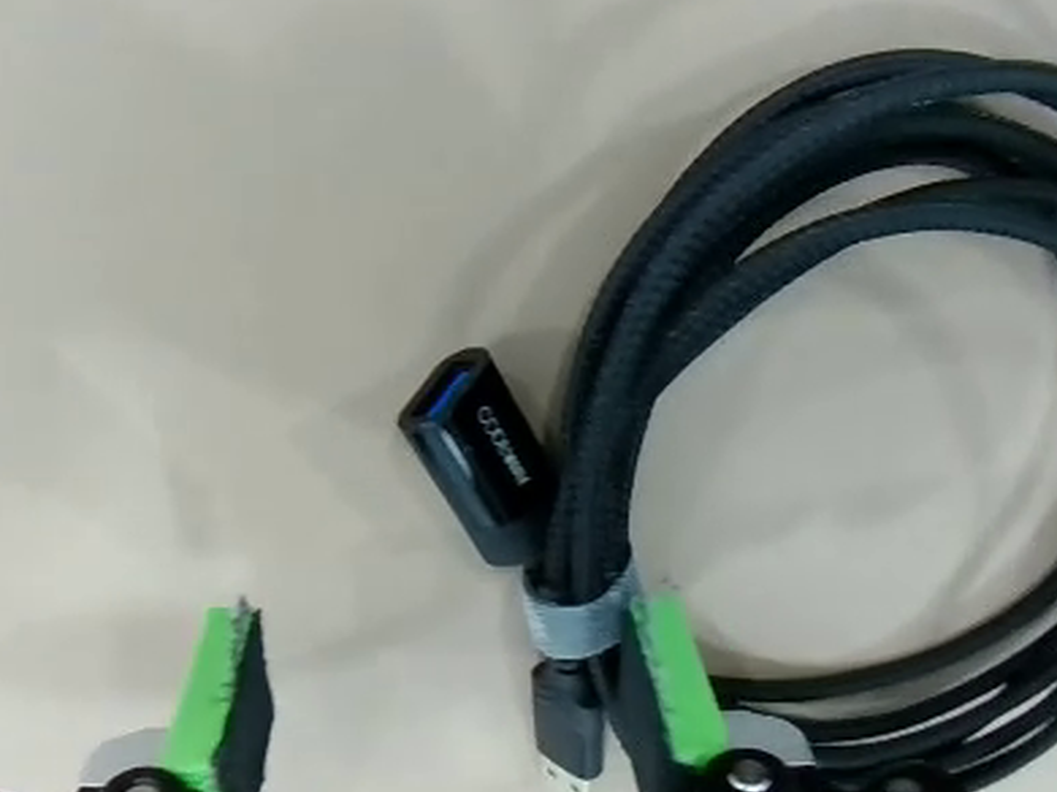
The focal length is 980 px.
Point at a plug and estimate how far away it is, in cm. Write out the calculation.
Pixel: (475, 451)
Opposite edges: (433, 373), (538, 547)
Apparent span = √((538 − 433)² + (547 − 373)²) = 203 px
Actual span ≈ 3.1 cm
Depth = focal length × actual span ÷ apparent span = 980 × 3.1 ÷ 203 = 15.0 cm
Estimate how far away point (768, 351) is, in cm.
15.0
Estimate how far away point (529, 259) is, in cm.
14.4
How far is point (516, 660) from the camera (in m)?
0.17
